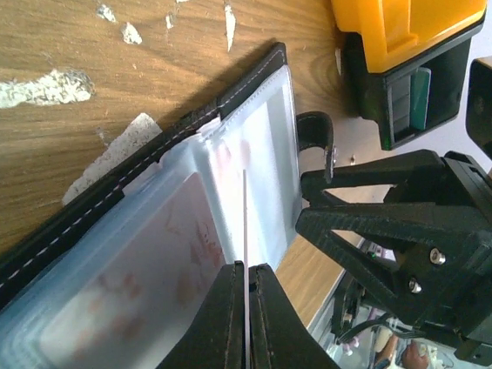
If the photo were rotated a quarter turn clockwise, would the card holder @ (104, 286) end up nearer the bottom or top?
1. top
2. bottom
-> 1.
Sorting the image centre and the card holder @ (104, 286) by x ascending, which comes first, the centre or the object?
1. the object
2. the centre
-> 1.
